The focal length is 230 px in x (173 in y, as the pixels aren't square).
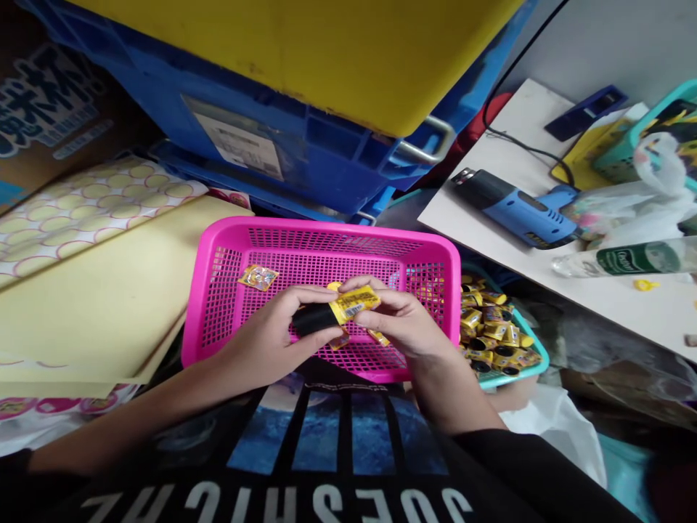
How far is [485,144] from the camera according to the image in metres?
0.540

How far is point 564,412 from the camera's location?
63.6 centimetres

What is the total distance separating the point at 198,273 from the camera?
25.0 centimetres

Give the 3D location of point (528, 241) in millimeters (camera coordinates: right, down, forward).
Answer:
(335, -49, 476)

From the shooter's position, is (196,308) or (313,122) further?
(196,308)

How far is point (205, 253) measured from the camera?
25.2 cm

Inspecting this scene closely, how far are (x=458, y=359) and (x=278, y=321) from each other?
18.7cm

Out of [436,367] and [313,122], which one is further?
[436,367]

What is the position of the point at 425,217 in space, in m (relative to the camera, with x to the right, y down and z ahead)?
(0.144, -0.111, 0.456)

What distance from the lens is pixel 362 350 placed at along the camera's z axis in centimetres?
36.0

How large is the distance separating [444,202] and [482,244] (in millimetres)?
131

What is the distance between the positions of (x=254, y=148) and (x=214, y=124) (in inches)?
2.12

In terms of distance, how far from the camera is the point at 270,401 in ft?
0.534

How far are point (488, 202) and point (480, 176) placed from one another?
0.203ft

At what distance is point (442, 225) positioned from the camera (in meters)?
0.459

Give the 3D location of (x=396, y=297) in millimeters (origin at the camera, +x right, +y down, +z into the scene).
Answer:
(46, 47, 229)

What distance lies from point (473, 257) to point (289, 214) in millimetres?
512

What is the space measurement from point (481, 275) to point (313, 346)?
0.594 m

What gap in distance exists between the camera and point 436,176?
71.3 cm

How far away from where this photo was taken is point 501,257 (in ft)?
1.592
